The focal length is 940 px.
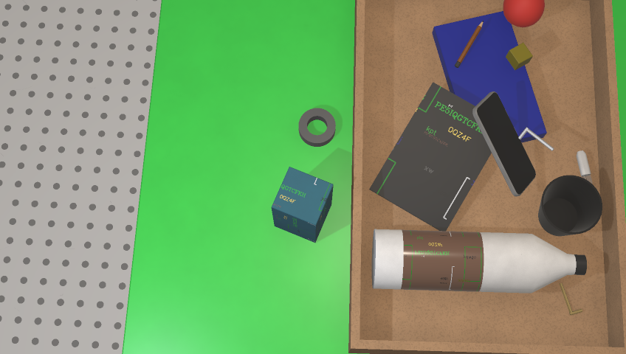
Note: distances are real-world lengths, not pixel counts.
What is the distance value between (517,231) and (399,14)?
0.40 metres

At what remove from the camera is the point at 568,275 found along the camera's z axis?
142.3 cm

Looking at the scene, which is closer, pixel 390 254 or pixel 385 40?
pixel 390 254

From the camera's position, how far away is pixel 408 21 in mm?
1535

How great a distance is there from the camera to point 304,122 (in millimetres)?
1471

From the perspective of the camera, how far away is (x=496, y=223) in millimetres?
1444

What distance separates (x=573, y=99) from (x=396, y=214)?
0.35m

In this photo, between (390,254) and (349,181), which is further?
(349,181)

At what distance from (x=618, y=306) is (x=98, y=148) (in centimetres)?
129.0

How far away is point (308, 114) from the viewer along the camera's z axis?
4.837ft

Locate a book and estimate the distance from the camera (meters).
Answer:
(435, 159), 1.437 meters

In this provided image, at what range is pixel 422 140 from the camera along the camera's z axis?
1442 millimetres

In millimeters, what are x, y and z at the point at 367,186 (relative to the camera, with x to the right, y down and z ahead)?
(85, 14, 1460)

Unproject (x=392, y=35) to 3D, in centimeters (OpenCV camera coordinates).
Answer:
(13.0, -23.2, 152.9)

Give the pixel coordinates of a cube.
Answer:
(519, 56)

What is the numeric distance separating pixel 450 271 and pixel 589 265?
240mm

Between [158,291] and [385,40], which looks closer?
[158,291]

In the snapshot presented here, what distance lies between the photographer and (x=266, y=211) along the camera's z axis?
145.1 cm

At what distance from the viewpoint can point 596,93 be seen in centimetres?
149.4
